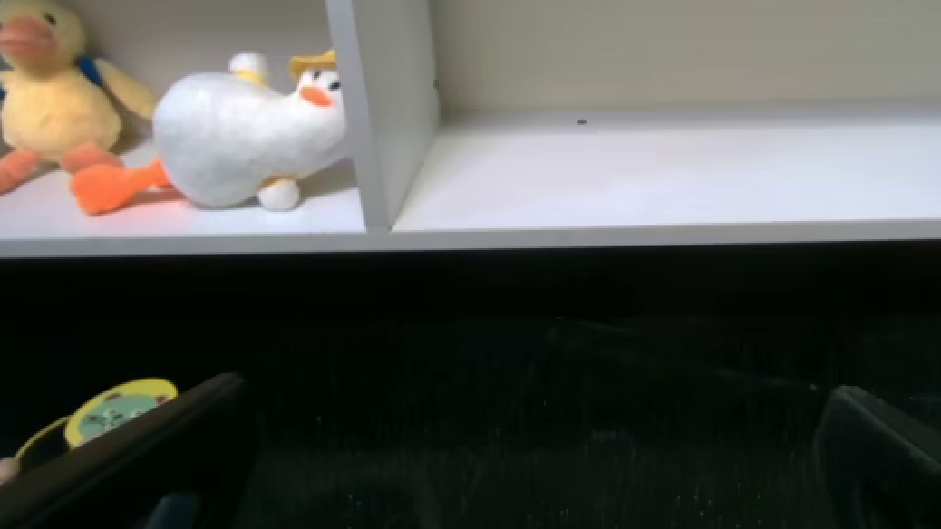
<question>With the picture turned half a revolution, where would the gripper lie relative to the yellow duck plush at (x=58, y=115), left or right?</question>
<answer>left</answer>
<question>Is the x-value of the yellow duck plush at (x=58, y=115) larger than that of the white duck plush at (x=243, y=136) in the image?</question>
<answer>no</answer>
